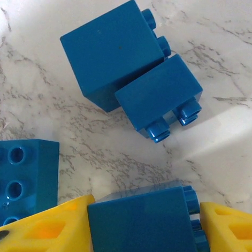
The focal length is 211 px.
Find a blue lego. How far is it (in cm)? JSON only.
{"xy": [138, 227], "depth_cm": 7.7}
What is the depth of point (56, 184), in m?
0.115
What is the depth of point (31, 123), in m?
0.125
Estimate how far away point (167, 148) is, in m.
0.113
